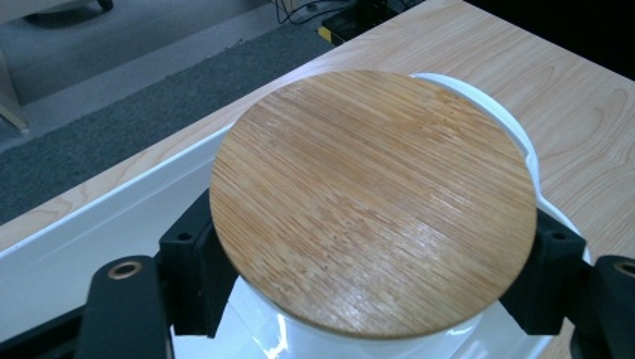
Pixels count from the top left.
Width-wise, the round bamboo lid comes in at 69 mm.
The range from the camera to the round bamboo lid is 69 mm.
